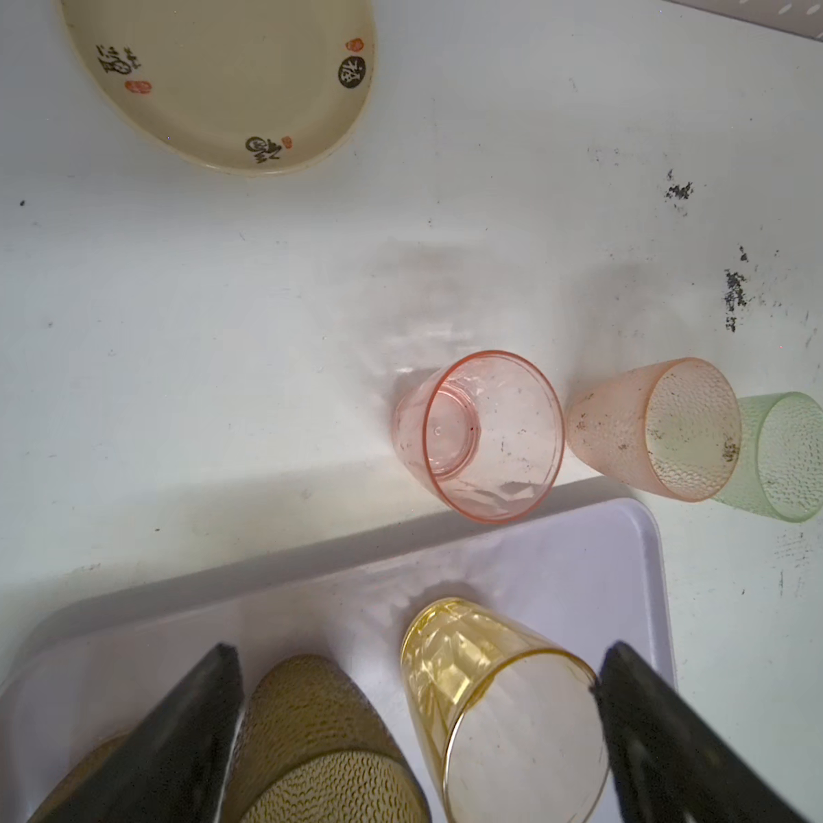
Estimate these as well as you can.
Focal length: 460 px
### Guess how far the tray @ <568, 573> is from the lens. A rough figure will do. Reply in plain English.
The distance from the camera to the tray @ <568, 573> is 31cm.

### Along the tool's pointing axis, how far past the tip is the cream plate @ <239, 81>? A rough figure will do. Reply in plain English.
Only counting the approach direction, the cream plate @ <239, 81> is forward of the fingertip plane by 23cm.

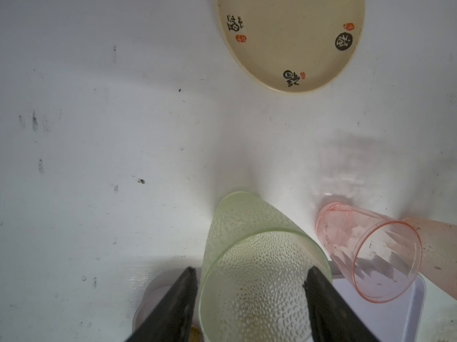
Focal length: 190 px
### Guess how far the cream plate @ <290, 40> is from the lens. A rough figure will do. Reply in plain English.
The distance from the camera to the cream plate @ <290, 40> is 20cm.

